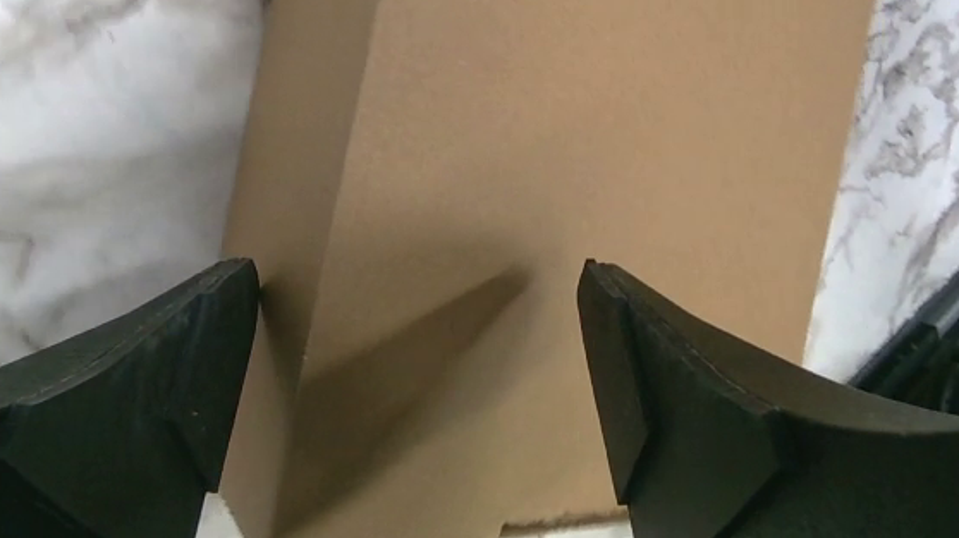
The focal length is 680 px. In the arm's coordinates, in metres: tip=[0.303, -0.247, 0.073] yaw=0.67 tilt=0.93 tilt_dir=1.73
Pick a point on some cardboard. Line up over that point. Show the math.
Cardboard: at (569, 19)
Going straight down, the gripper lands at: (416, 277)
Gap right in the image ≈ 0.037 m
Gap up in the image ≈ 0.058 m
Image right, in the arm's axes = (cos(yaw), sin(yaw)) = (cos(0.67), sin(0.67)) = (0.784, 0.621)
Image up, in the arm's axes = (-sin(yaw), cos(yaw)) = (-0.621, 0.784)
Move = gap right × image right + gap up × image up = 0.037 × (0.784, 0.621) + 0.058 × (-0.621, 0.784) = (-0.007, 0.068) m
Goal = tip + move = (0.303, -0.247) + (-0.007, 0.068) = (0.296, -0.179) m
Distance to move = √((-0.007)² + 0.068²) = 0.068 m
Lined up before the move (within 0.02 m)? 0.068 ≥ 0.02, so no
